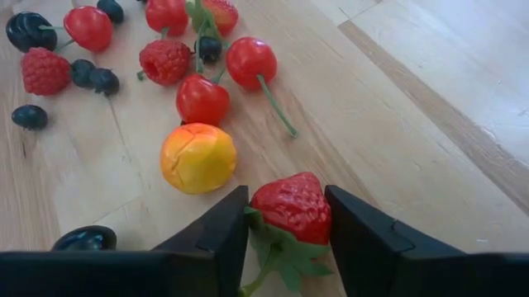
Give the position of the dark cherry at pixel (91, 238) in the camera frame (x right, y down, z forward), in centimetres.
-6.9, 3.4, 10.5

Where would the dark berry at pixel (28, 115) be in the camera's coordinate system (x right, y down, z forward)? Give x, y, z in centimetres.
-12.9, -1.9, 14.4

